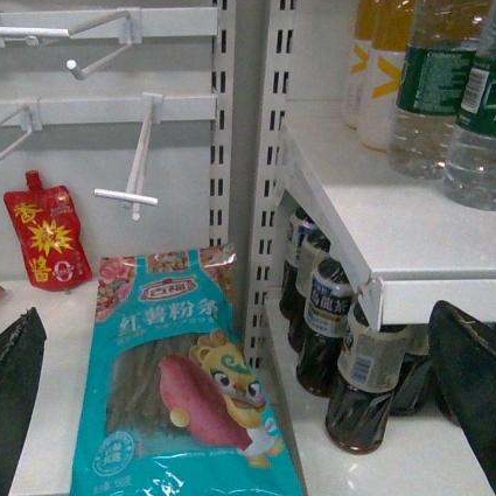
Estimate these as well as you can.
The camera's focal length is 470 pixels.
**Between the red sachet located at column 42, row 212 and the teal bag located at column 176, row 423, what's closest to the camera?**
the teal bag

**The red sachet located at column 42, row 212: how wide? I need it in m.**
Approximately 0.090 metres.

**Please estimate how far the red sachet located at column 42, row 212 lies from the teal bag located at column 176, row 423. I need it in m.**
Roughly 0.350 metres.

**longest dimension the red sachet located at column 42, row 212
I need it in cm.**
I'd guess 17.9 centimetres.

